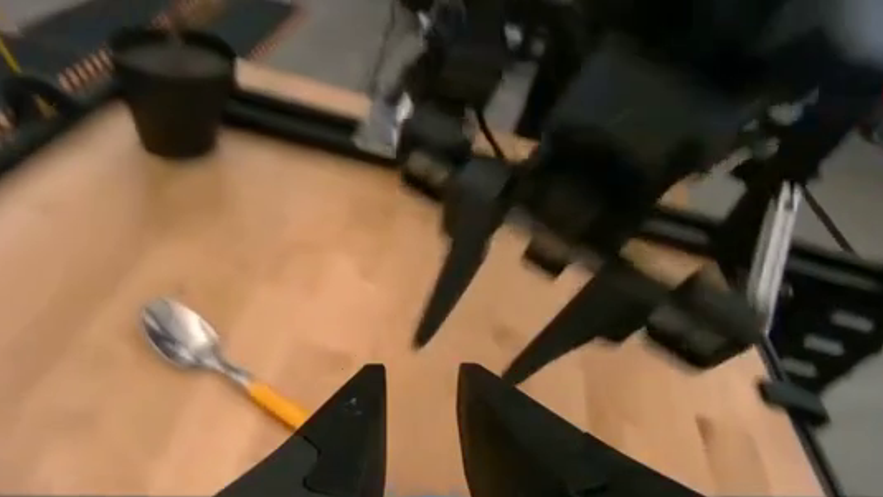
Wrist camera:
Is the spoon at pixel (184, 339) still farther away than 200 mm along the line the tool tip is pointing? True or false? True
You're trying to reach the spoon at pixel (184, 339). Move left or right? Left
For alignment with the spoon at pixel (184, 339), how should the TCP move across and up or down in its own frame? Left 141 mm / down 93 mm
